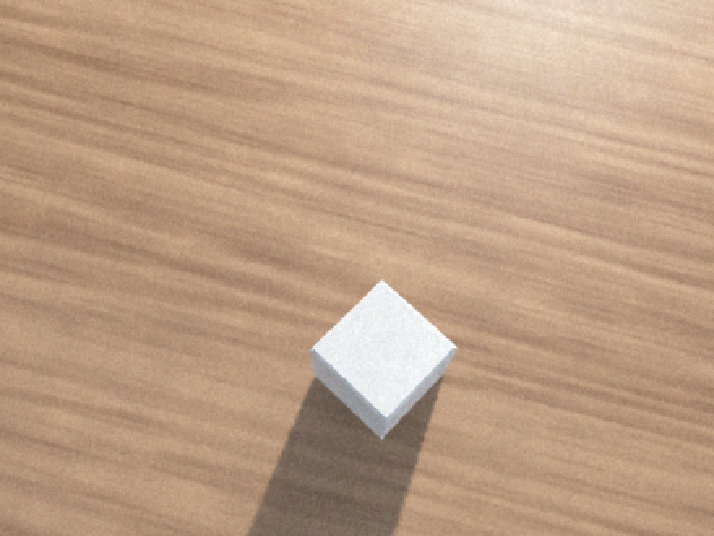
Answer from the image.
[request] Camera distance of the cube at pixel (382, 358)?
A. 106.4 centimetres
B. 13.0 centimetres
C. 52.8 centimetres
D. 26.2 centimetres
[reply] D
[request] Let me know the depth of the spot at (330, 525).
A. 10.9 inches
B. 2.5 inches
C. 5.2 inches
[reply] A
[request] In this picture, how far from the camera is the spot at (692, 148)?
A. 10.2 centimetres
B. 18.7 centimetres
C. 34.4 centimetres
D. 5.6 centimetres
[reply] C
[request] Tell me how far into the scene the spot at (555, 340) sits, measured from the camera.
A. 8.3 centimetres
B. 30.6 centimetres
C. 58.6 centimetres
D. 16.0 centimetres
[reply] B
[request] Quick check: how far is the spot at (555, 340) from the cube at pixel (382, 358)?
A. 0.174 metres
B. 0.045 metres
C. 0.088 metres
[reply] C
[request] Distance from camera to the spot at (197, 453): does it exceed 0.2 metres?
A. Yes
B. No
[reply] A
